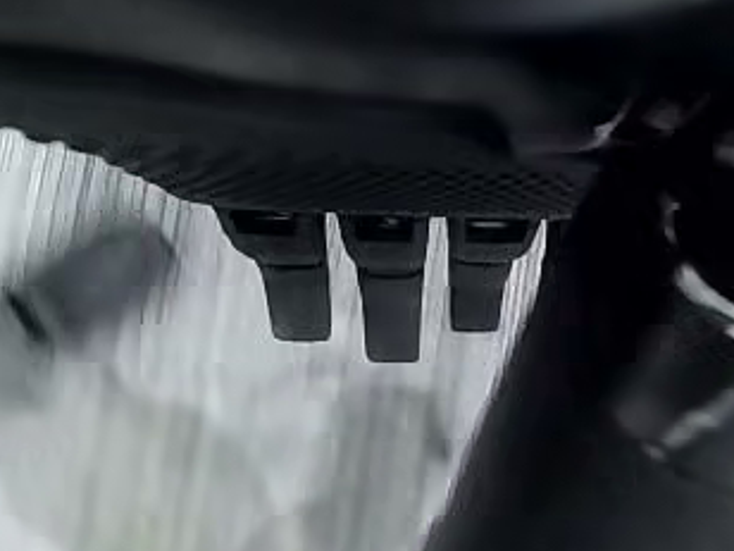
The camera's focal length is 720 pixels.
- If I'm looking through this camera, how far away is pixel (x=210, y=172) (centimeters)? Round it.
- 8 cm.
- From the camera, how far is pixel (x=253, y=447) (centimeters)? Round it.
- 63 cm.
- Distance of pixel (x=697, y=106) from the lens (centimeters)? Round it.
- 6 cm.
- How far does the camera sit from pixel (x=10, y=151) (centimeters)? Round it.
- 64 cm.
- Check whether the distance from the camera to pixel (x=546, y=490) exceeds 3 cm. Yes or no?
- Yes.
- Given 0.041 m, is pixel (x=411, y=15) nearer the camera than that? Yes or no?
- No.
